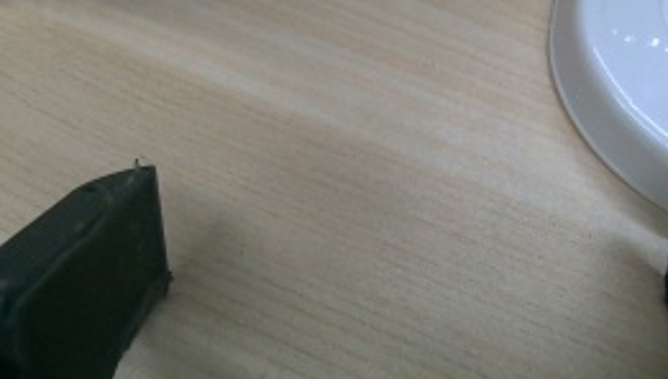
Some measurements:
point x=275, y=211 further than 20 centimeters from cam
no
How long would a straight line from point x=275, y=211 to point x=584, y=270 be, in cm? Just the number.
5.8
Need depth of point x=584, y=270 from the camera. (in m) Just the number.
0.098
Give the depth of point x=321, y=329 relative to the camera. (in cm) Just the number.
9.7
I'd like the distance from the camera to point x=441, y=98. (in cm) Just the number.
11.5
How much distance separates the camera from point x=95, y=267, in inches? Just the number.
2.7
